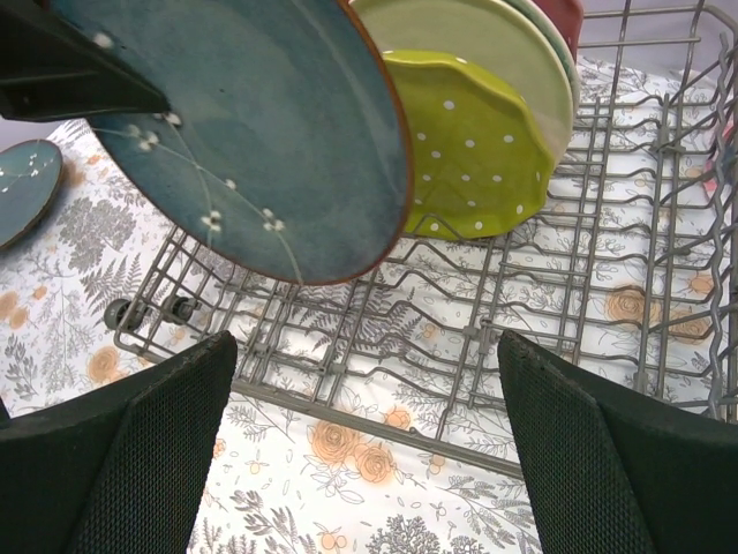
Is the gripper more to the left than the dish rack located at (416, 326) is?
yes
After going 0.08 m forward, am I still short of the dish rack located at (416, 326)?
yes
